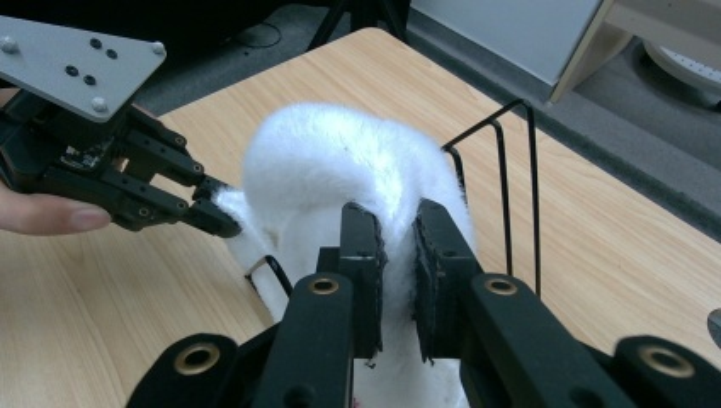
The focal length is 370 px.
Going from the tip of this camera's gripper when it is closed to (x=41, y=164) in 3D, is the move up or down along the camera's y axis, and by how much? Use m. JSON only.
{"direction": "up", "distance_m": 0.026}

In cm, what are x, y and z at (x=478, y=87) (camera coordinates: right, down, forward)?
(46.4, -45.4, 144.0)

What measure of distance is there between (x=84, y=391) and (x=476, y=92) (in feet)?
1.628

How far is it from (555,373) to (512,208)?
34.7cm

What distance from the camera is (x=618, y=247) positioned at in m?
0.347

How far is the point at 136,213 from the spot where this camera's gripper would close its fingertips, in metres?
0.169

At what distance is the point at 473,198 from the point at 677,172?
122.8 cm

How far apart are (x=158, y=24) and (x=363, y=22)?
0.726 metres

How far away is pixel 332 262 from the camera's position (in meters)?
0.088

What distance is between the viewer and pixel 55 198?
0.188 meters

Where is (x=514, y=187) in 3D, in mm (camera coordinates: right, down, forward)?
(162, -17, 387)

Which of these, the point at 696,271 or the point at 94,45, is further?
the point at 696,271

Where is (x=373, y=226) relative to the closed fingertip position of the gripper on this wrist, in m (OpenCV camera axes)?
(-0.005, -0.001, -0.020)

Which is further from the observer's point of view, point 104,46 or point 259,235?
point 259,235

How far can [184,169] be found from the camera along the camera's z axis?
243 millimetres

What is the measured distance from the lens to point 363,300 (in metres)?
0.080

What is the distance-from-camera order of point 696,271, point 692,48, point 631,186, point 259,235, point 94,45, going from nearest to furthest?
point 94,45, point 259,235, point 696,271, point 692,48, point 631,186

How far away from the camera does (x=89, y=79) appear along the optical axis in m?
0.168

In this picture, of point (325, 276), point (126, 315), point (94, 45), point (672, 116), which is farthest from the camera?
point (672, 116)

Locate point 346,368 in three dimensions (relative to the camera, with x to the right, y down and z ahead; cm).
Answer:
(-0.2, 2.3, 5.0)

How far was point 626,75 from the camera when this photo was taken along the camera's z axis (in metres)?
1.480

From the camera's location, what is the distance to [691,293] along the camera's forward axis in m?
0.323

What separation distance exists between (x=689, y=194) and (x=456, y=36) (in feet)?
3.246

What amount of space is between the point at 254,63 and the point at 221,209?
55.66 inches

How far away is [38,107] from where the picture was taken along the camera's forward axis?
0.169 m

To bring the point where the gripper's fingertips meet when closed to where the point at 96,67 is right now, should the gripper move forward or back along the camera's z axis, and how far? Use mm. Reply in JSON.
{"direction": "forward", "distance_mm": 57}

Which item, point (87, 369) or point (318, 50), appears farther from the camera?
point (318, 50)
